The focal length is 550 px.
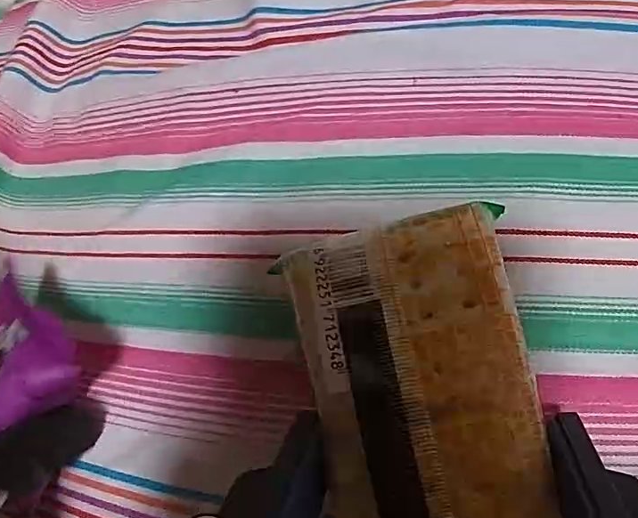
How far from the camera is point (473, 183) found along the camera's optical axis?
157 mm

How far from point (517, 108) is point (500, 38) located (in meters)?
0.03

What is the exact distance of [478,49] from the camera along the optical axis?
0.576 feet

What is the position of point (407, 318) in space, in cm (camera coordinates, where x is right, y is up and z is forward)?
(1.9, -1.3, 11.8)

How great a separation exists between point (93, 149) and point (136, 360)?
100mm

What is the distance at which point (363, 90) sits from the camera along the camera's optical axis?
0.18 m

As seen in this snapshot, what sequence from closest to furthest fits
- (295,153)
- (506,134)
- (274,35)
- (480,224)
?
(480,224), (506,134), (295,153), (274,35)

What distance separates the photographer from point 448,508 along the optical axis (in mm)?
100

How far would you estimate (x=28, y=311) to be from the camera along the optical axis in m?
0.17

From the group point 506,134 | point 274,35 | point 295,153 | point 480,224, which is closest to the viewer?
point 480,224

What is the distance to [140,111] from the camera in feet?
0.72

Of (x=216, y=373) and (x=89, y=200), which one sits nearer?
(x=216, y=373)

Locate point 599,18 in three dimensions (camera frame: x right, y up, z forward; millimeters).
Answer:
(96, 89, 165)

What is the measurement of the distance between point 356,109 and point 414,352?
0.322 feet

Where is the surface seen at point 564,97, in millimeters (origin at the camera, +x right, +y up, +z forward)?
(76, 53, 158)

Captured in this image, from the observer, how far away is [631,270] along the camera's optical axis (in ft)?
0.43

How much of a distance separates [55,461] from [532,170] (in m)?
0.18

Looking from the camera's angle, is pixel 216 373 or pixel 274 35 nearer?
pixel 216 373

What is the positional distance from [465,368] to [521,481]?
27 mm

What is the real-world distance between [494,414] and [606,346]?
4.5cm

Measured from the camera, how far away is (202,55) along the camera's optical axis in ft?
0.72

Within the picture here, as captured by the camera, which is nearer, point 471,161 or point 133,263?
point 471,161

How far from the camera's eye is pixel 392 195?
0.540 feet
